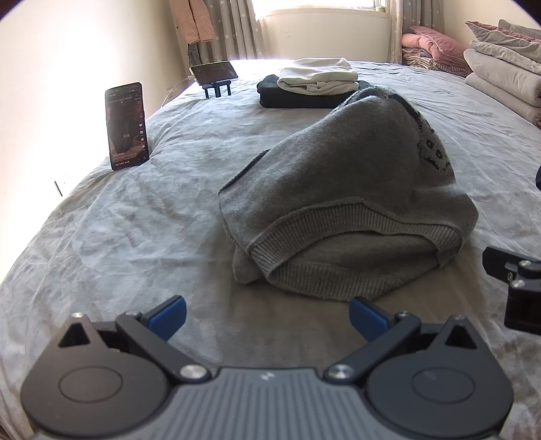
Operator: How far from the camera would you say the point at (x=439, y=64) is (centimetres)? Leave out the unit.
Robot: 130.3
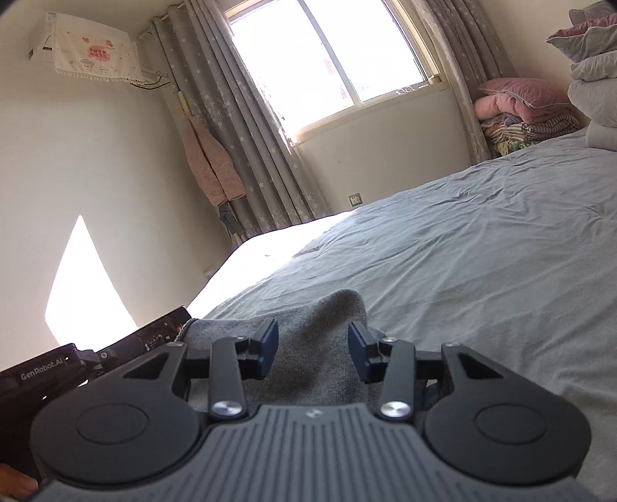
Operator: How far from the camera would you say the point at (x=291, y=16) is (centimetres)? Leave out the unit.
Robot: 175.7
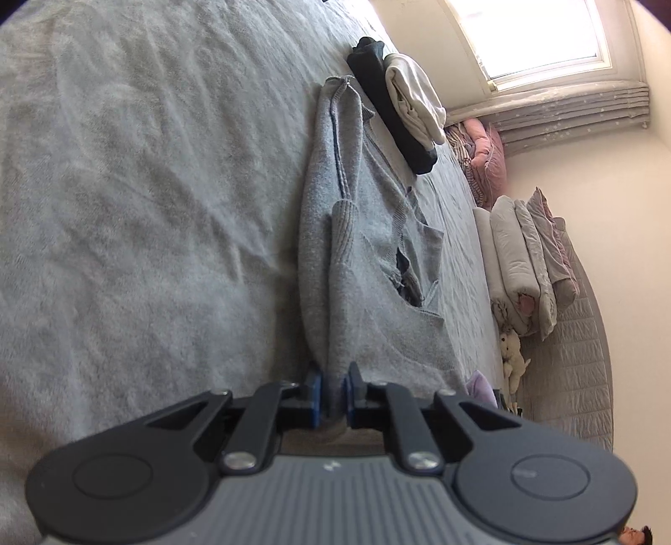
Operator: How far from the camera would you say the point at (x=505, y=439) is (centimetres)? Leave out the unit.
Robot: 6.2
